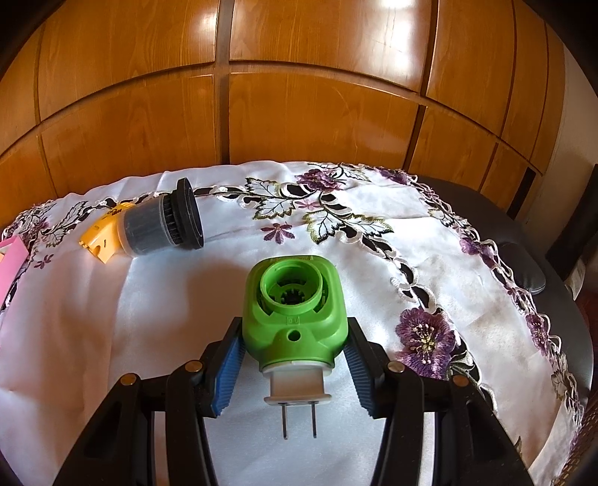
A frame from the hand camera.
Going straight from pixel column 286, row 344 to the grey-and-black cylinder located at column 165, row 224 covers 122 mm.
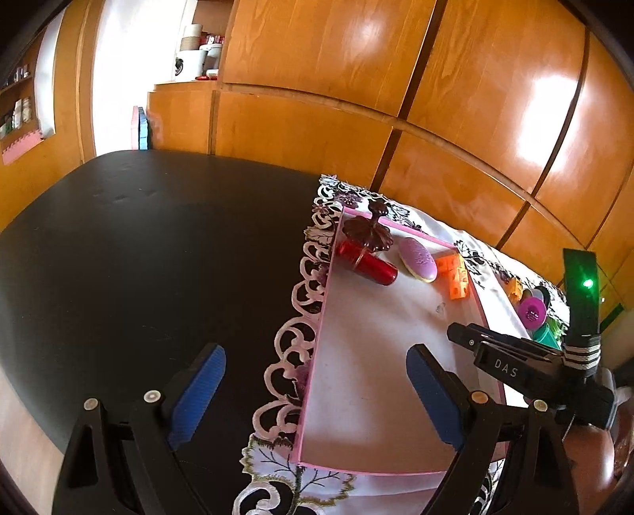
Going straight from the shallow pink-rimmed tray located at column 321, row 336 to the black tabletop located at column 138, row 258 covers 218 mm.
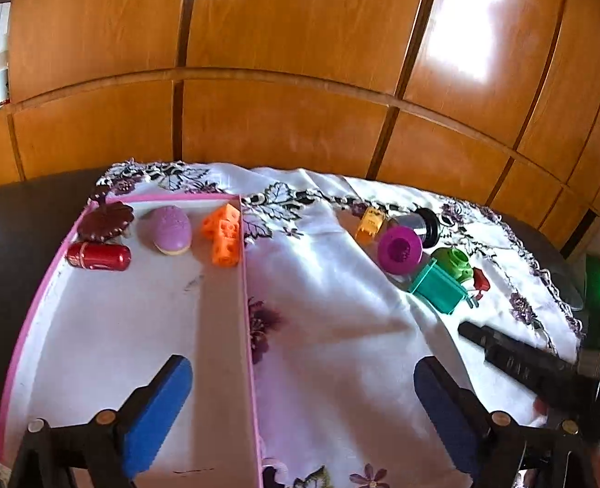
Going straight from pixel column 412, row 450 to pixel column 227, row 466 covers 131 mm.
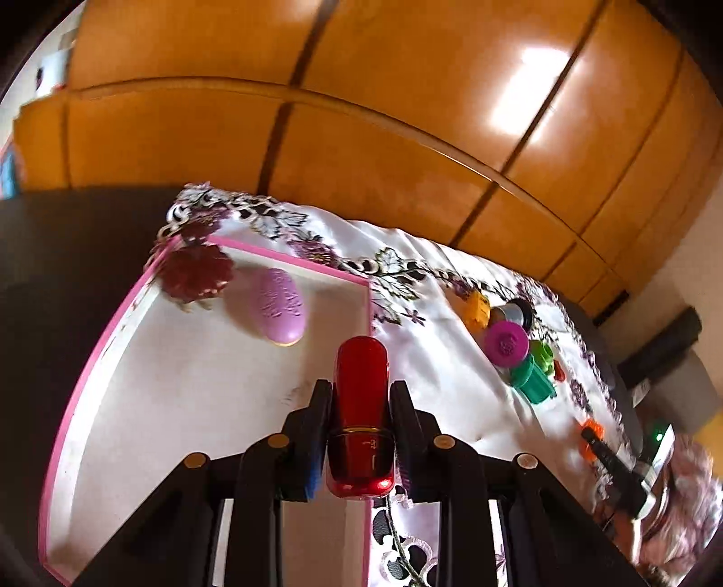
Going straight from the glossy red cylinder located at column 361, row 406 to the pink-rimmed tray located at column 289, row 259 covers 177 mm.
